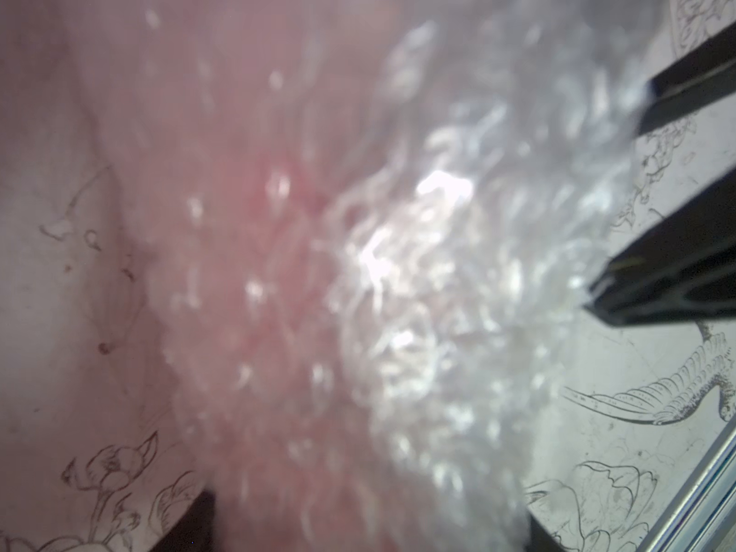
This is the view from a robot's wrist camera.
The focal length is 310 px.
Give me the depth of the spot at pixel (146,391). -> around 3.4 in
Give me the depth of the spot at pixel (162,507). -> around 3.8 in
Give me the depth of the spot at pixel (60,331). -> around 3.0 in
